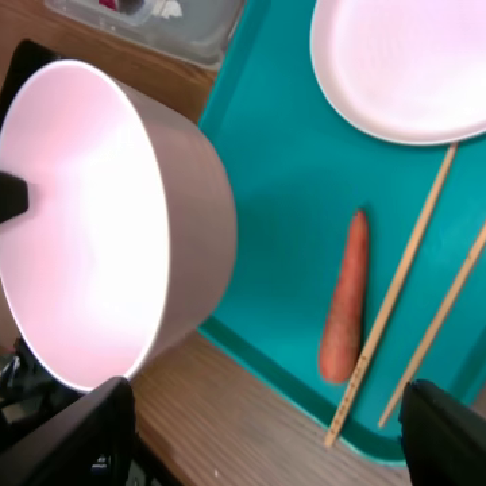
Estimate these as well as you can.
Going 40 centimetres along the direction the fingers point: short of the carrot located at (342,335) still? Write 1 for yes and 0 for no. Answer: 0
Measured only along the gripper's pointing direction, how far away from the fingertips is the teal tray located at (312,169) in cm? Just the number. Answer: 28.0
Left/right offset of the teal tray located at (312,169) with respect to the end effector in cm? Answer: right 3.5
Where does the carrot located at (342,335) sit, left or right, with respect to the gripper? Answer: right
